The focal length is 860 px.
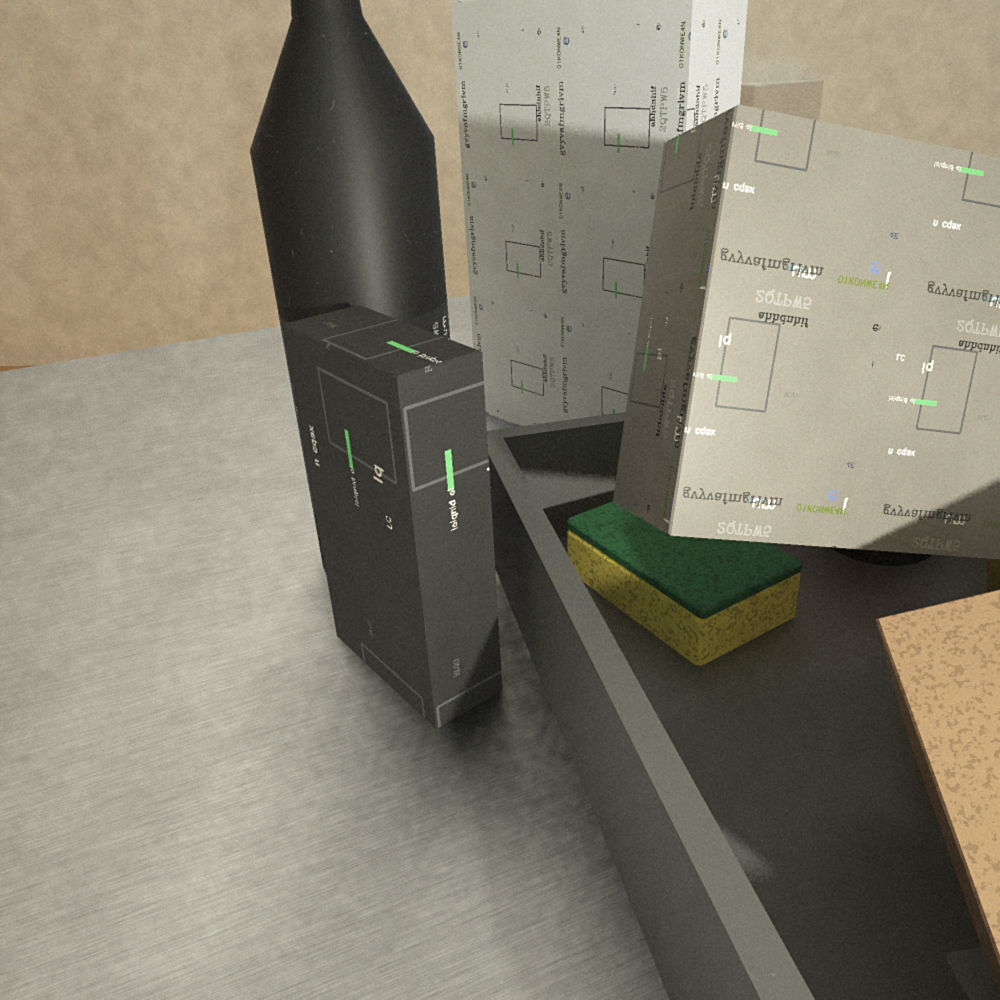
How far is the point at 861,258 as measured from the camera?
0.310 m

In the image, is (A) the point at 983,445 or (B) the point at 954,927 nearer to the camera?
(B) the point at 954,927

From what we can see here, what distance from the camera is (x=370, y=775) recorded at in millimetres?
370

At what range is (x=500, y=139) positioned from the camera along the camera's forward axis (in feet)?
1.920

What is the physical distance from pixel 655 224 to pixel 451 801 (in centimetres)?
25.0

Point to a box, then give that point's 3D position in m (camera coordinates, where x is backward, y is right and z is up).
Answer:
[402,502], at (-0.340, -0.038, -0.001)

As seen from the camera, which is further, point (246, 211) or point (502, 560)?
point (246, 211)

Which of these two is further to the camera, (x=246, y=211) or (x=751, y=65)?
(x=246, y=211)

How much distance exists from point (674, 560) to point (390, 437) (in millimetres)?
176

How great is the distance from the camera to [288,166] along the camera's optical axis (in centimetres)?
38.3

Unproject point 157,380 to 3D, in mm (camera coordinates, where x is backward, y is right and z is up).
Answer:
(-814, -323, 113)

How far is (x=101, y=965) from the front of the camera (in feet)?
0.982

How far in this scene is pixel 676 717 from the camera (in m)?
0.387

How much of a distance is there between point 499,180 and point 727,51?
6.82 inches

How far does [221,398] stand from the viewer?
2.511ft

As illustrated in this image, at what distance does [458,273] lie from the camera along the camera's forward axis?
125.33 inches

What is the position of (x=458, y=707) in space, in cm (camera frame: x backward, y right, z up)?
(-39.6, -1.9, -9.5)

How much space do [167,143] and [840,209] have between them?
10.637ft
